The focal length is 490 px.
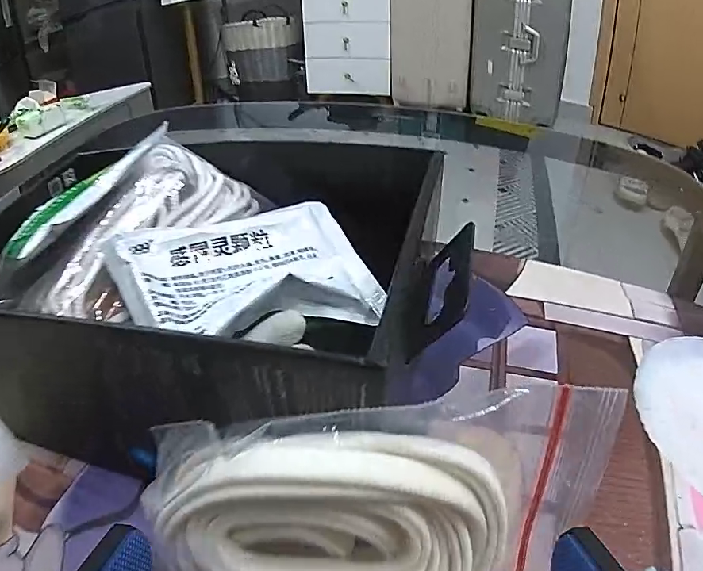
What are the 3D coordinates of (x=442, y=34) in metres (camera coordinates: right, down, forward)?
(0.328, -0.965, 1.644)

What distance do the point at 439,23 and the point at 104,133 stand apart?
4.843 feet

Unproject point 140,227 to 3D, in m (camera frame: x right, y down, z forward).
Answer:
(-0.072, -0.023, 0.157)

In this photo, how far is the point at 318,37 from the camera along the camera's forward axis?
70.45 inches

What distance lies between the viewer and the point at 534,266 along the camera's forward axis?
25.0 centimetres

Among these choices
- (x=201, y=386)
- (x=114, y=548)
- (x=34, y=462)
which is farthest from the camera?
(x=34, y=462)

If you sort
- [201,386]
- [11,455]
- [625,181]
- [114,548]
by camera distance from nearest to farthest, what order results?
[114,548] < [201,386] < [11,455] < [625,181]

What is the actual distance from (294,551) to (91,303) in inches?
3.92

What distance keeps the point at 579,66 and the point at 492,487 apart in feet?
7.80

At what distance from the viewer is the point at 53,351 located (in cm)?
11.2

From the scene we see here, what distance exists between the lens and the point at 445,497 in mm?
88

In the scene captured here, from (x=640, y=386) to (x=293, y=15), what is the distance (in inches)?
84.94

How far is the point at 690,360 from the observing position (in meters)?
0.19

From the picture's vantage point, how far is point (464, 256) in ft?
0.48

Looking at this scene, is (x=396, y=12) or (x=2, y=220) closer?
(x=2, y=220)

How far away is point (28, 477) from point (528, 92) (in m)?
1.88

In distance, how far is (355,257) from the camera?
169 mm

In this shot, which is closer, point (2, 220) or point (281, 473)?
point (281, 473)

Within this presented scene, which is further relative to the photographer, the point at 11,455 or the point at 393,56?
the point at 393,56

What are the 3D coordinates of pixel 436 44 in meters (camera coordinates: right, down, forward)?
(0.308, -0.935, 1.673)

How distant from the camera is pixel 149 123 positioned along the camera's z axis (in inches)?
22.48

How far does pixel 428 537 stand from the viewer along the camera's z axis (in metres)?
0.09

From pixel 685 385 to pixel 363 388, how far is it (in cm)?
17.4
